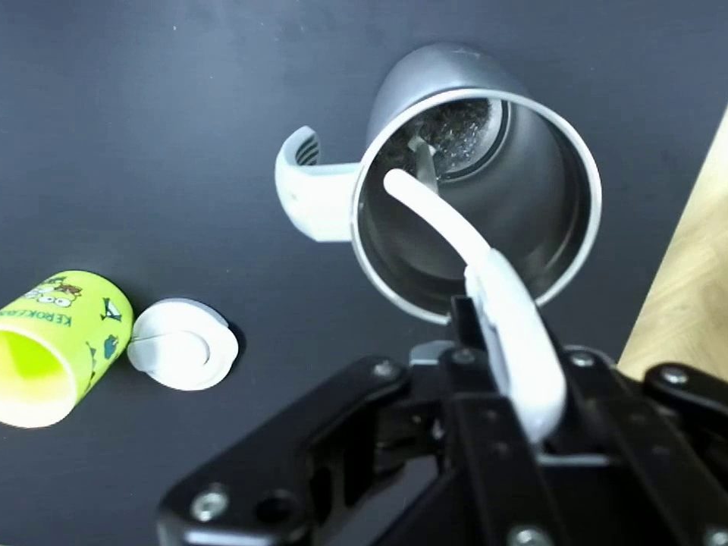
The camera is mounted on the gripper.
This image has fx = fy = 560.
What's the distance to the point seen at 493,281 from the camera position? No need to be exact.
151 millimetres
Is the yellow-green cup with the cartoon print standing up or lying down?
Lying on its side
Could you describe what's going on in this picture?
A black gripper holds a long white tool with its rounded tip over the mouth of a metal mug with a pale handle. The mug is on a dark surface, with a yellow-green cartoon-printed cup and a small round white object off to the left. A strip of light wood shows at the right edge.
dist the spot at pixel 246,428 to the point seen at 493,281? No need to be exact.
425 millimetres
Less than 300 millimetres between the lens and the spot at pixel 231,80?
no
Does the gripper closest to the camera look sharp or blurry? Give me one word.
Blurry
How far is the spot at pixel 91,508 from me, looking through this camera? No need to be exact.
583 millimetres
